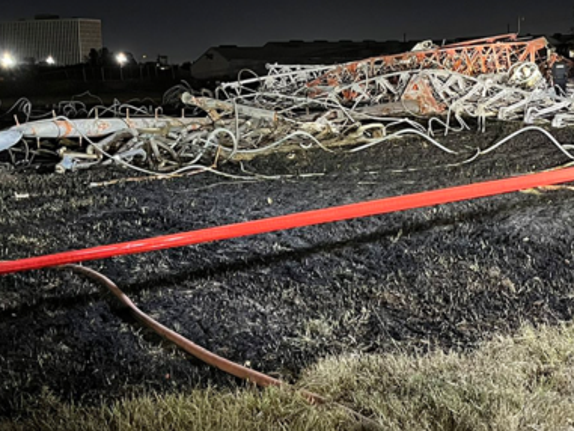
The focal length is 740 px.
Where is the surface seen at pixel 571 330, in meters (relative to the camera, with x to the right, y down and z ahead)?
(1.38, 0.57, 3.51)

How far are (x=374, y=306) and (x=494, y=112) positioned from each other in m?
8.10

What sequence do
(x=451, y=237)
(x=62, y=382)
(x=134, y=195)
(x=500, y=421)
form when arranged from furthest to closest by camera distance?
(x=134, y=195)
(x=451, y=237)
(x=62, y=382)
(x=500, y=421)

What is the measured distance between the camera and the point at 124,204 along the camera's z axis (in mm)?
7782

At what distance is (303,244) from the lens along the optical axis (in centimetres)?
575

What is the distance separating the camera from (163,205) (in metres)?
7.63

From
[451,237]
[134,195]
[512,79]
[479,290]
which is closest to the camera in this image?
[479,290]

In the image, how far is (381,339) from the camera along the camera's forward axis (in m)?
3.77

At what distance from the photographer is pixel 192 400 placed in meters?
3.02

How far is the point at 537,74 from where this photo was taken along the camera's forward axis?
12965 millimetres

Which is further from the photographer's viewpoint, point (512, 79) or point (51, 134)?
point (512, 79)

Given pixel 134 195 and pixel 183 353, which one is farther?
pixel 134 195

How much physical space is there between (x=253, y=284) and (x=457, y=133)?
7.54m

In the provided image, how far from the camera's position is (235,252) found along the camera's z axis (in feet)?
18.4

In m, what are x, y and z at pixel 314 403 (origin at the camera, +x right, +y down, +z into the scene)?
(0.11, 0.71, 2.90)

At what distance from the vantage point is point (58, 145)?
1201 cm

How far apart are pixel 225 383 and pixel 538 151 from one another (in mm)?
7220

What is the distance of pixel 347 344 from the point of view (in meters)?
3.73

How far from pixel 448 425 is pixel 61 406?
61.1 inches

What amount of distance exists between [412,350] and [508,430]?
1.04m

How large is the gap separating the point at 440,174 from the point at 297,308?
4549 mm

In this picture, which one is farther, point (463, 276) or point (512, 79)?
point (512, 79)

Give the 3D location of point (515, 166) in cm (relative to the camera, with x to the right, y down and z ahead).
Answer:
(273, -58, 860)
